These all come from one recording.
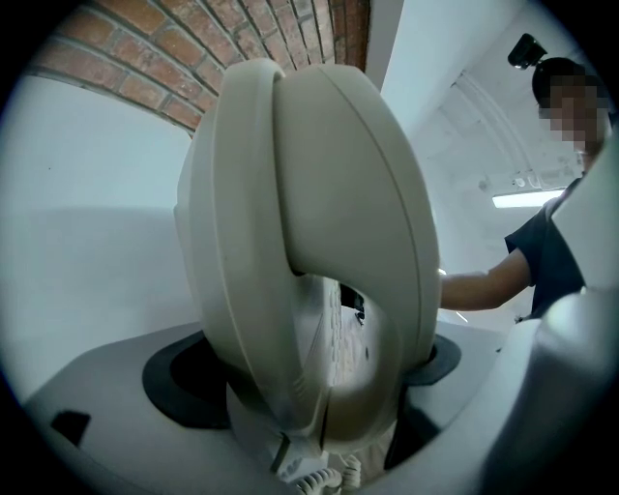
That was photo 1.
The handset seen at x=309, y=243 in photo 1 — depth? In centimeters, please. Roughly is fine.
5 centimeters
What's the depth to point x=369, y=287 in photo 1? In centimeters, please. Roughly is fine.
5 centimeters
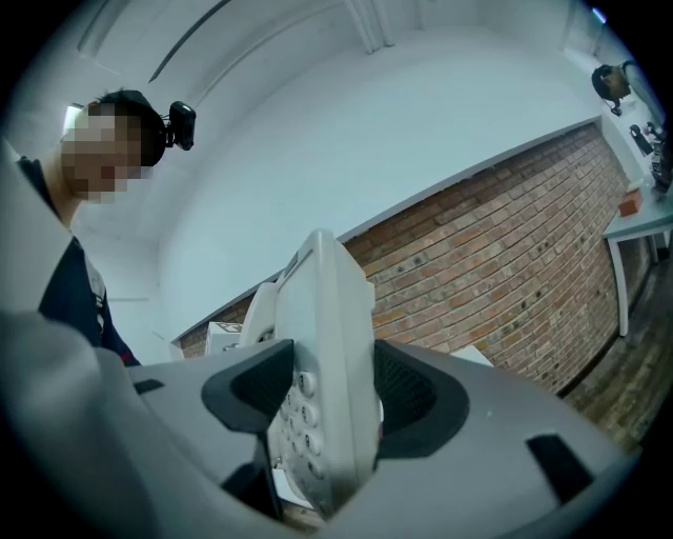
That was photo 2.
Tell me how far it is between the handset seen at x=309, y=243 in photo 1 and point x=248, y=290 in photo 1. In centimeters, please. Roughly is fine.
3 centimeters
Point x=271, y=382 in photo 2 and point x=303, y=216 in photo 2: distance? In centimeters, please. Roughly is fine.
74 centimeters
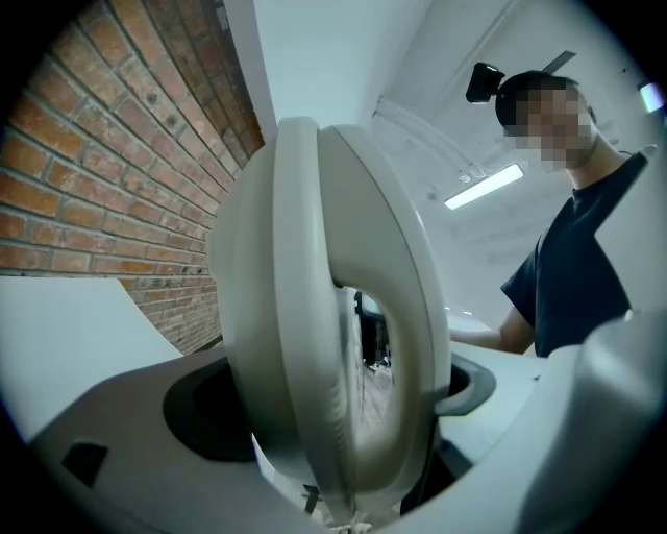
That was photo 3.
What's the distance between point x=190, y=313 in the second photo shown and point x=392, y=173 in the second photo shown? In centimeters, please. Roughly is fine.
187 centimeters
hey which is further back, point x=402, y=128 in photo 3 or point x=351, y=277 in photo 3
point x=402, y=128 in photo 3
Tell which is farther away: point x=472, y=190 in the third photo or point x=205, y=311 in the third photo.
point x=472, y=190 in the third photo
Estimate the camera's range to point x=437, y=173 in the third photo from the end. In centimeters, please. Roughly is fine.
195 centimeters
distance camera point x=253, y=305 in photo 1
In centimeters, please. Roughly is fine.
5 centimeters
